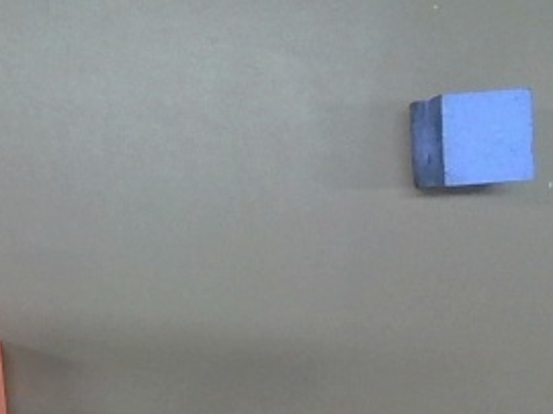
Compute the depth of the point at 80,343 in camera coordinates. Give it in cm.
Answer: 55.3
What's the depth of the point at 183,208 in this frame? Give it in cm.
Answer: 56.2
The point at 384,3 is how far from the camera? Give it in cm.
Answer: 58.1
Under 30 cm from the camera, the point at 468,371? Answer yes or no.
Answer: No
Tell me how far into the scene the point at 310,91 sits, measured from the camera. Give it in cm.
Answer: 57.5
